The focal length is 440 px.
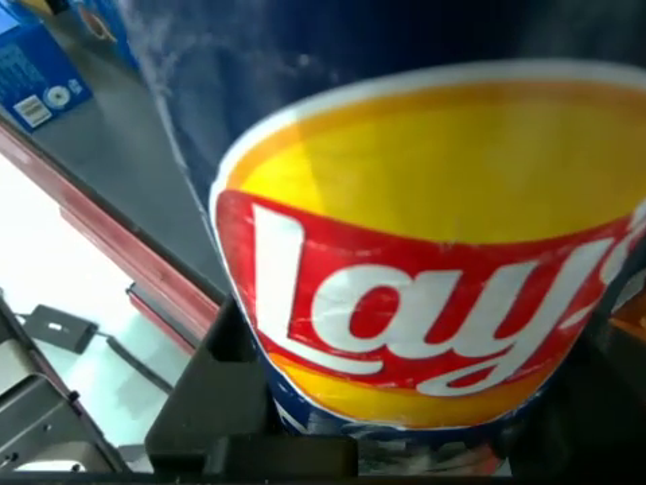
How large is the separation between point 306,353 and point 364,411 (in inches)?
0.59

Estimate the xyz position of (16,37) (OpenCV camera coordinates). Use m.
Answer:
(-0.275, -0.185, 0.413)

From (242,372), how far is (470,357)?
0.144ft

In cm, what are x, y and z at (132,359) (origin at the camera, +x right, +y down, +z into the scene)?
(-51.9, 32.0, 123.9)

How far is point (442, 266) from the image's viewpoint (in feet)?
0.161

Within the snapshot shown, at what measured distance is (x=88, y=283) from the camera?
4.510 ft

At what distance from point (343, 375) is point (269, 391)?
0.023 metres

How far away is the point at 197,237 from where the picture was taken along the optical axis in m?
0.391

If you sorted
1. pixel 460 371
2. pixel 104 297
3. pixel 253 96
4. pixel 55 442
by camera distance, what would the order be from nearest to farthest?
pixel 253 96, pixel 460 371, pixel 55 442, pixel 104 297

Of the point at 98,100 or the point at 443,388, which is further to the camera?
the point at 98,100

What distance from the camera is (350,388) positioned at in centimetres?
6.5

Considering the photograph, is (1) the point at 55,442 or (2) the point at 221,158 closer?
(2) the point at 221,158

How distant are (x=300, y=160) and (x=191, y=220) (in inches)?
14.84

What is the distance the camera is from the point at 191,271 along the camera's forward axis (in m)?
0.367

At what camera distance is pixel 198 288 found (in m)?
0.358

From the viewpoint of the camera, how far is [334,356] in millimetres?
62

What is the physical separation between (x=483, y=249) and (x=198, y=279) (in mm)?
337

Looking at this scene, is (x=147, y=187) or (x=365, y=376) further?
(x=147, y=187)

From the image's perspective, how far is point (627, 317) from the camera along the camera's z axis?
278 mm

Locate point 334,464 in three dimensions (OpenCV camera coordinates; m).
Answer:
(0.002, 0.034, 0.067)

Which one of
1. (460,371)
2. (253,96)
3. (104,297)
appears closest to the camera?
(253,96)

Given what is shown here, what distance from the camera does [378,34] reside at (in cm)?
3.5

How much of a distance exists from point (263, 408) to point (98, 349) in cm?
138.7
